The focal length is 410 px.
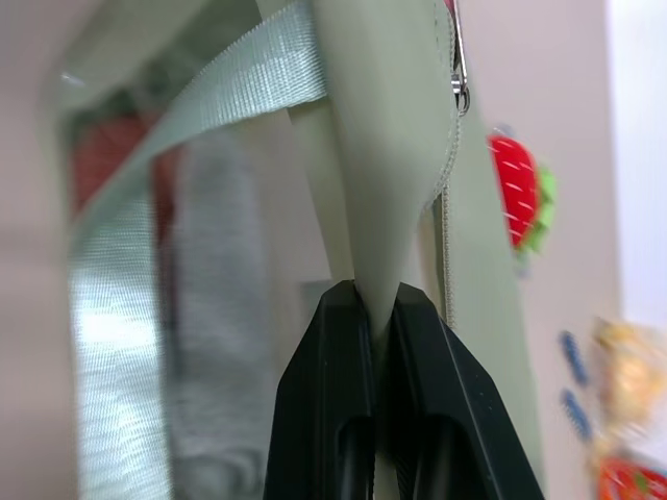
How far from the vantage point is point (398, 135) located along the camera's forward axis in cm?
8.1

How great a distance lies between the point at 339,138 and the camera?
0.085 metres

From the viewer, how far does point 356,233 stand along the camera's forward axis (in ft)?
0.259

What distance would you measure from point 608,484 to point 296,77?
58.0cm

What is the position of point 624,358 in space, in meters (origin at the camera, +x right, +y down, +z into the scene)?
(0.342, 0.125, 0.466)

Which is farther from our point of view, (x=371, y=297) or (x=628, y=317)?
(x=628, y=317)

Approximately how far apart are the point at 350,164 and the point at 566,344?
485 millimetres

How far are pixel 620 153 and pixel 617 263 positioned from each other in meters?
0.157

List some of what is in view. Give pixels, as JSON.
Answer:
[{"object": "webbing strap", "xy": [199, 116]}]

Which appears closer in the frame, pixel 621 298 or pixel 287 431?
pixel 287 431

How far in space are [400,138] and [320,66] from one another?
0.025m

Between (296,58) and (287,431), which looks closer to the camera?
(287,431)

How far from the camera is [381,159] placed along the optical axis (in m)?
0.079

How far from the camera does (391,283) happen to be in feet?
0.250

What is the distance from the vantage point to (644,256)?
0.545m

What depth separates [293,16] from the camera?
0.304ft

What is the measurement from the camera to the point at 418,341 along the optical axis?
0.224 feet

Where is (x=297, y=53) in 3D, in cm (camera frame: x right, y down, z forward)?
(-0.7, -4.4, 9.2)
